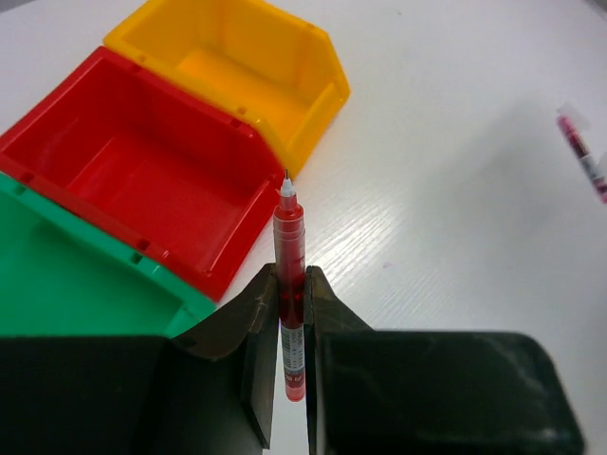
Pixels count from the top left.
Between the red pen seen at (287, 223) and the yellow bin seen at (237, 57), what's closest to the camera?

red pen

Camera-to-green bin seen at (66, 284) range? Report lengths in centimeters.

29

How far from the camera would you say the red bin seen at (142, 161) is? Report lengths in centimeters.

33

